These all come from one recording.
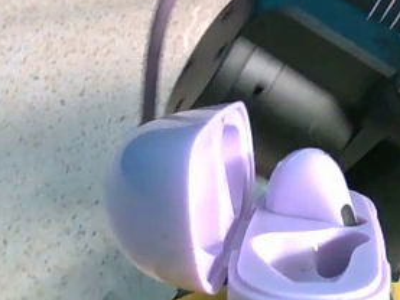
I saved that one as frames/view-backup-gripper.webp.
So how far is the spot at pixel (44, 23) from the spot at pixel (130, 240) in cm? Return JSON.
{"answer_cm": 48.5}

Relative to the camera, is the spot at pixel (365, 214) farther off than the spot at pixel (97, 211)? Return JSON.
{"answer": false}

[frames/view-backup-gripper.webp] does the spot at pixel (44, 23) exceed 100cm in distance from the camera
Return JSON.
{"answer": false}

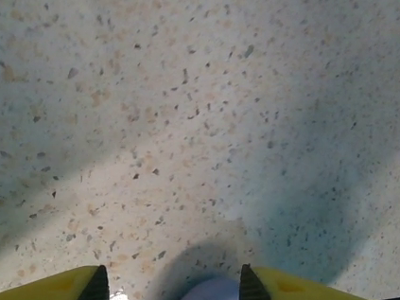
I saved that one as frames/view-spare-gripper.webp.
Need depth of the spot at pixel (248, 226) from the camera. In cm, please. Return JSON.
{"answer_cm": 16.9}

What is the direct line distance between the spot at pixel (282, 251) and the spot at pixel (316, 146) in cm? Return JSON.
{"answer_cm": 5.8}

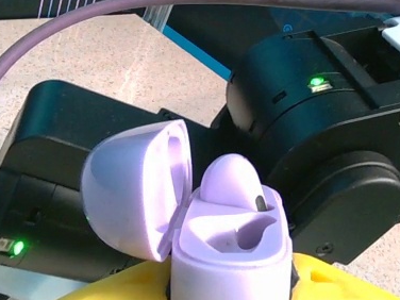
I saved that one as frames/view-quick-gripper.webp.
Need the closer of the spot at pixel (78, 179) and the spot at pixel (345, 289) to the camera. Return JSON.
{"answer": "spot at pixel (345, 289)"}

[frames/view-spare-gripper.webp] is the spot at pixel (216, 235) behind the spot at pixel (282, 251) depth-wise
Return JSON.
{"answer": false}

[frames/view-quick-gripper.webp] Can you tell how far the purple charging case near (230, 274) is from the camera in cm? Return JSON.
{"answer_cm": 6.2}

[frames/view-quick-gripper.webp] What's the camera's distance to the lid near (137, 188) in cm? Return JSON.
{"answer_cm": 6.9}

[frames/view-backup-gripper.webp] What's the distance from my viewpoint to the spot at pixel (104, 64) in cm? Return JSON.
{"answer_cm": 51.6}

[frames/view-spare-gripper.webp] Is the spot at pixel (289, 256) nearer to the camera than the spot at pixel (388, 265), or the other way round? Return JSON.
{"answer": "spot at pixel (289, 256)"}

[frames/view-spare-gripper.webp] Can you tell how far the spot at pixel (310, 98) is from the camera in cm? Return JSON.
{"answer_cm": 19.6}

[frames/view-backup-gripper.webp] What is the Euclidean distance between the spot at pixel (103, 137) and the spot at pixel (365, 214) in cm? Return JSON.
{"answer_cm": 38.0}

